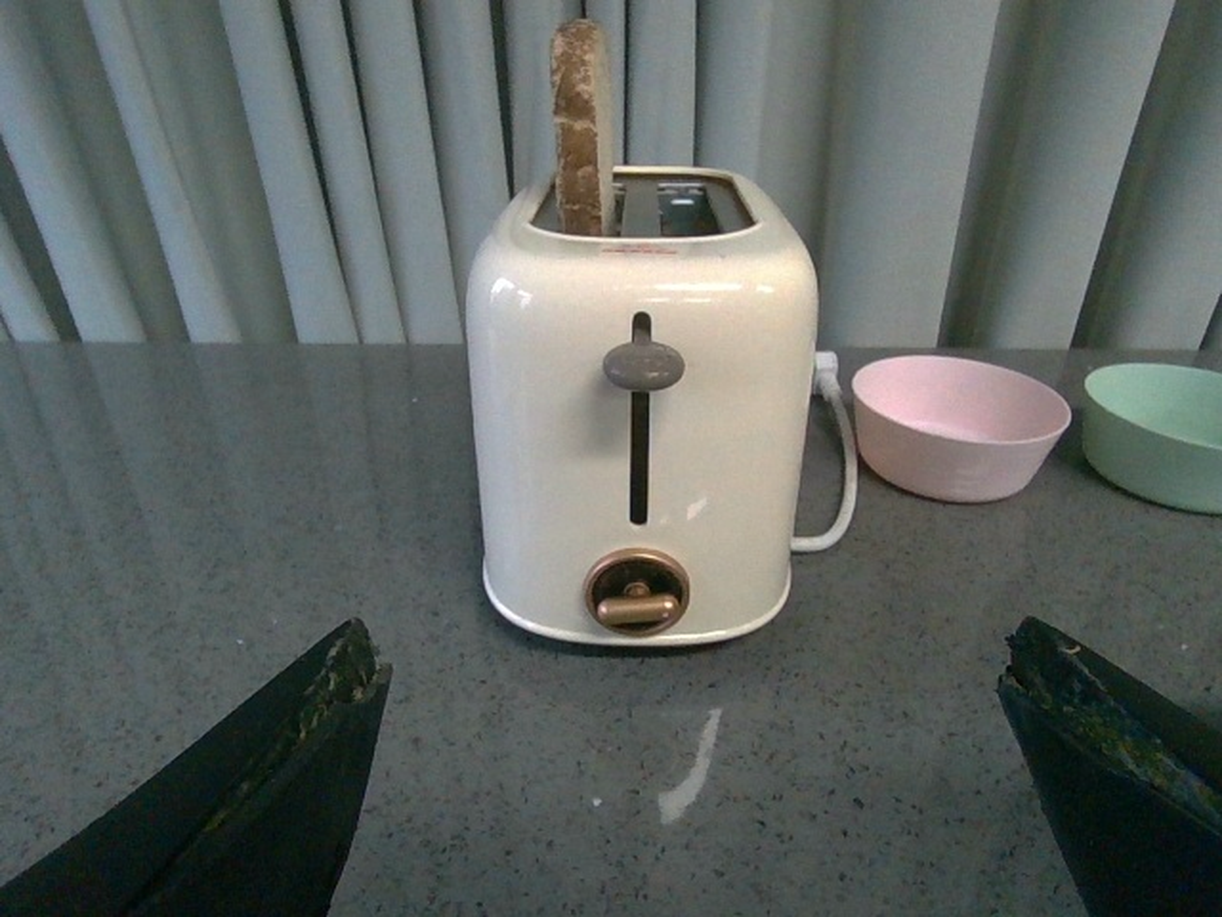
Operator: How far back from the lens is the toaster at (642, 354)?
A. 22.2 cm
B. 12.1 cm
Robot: A.
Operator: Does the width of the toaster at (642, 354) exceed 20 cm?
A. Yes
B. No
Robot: B.
